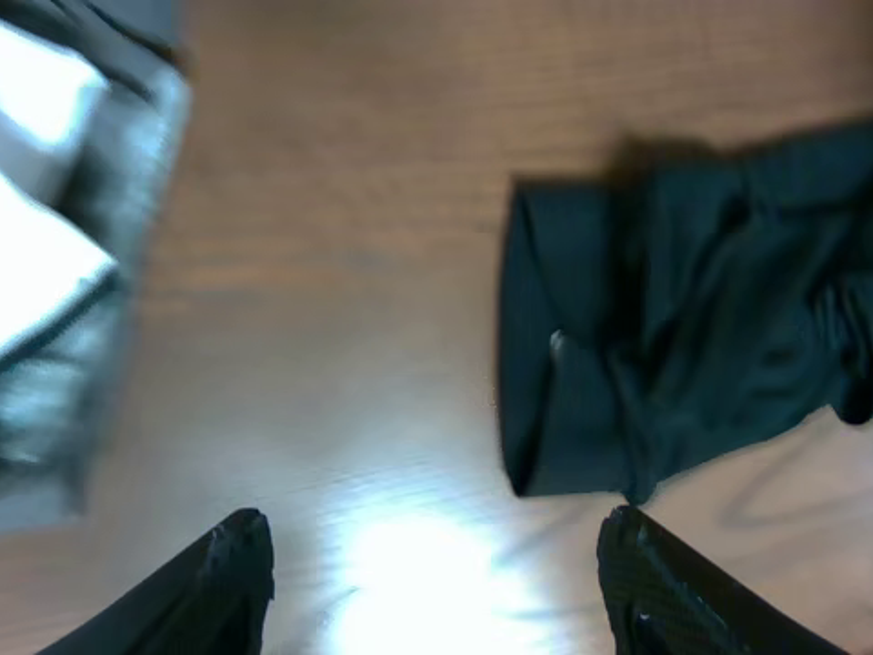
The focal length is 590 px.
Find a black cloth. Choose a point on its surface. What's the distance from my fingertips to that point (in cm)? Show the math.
Where the fingertips would meet: pixel (431, 536), depth ≈ 9.5 cm
Black cloth: pixel (753, 290), depth ≈ 35.3 cm
Ahead = object depth - fingertip depth = 35.3 - 9.5 = 25.8 cm
Right of the fingertips ≈ 19.1 cm
Down from the fingertips ≈ -5.6 cm
Distance = sqrt(ahead^2 + right^2 + down^2) = sqrt(25.8^2 + 19.1^2 + (-5.6)^2) = 32.6 cm
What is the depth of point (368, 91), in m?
0.341
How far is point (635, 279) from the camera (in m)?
0.358
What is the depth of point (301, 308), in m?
0.341
